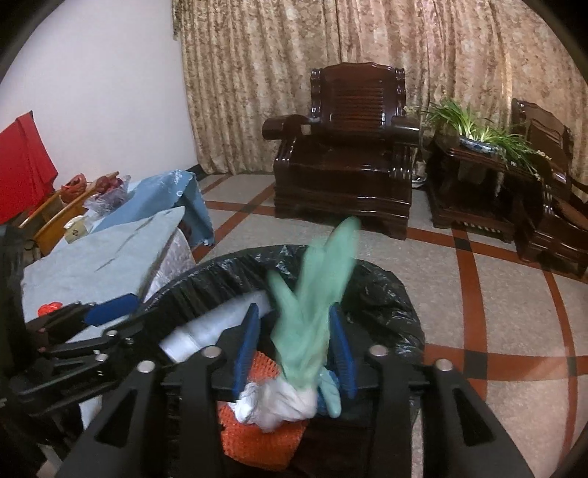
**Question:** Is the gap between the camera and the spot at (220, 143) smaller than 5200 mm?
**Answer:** Yes

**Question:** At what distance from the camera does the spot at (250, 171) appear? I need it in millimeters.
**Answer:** The depth is 2288 mm.

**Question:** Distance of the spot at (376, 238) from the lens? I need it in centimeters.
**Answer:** That's 115.8 cm.

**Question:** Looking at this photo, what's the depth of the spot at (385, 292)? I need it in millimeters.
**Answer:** 209 mm, roughly.

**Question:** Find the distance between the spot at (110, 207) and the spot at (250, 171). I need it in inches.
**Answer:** Just about 69.1 in.

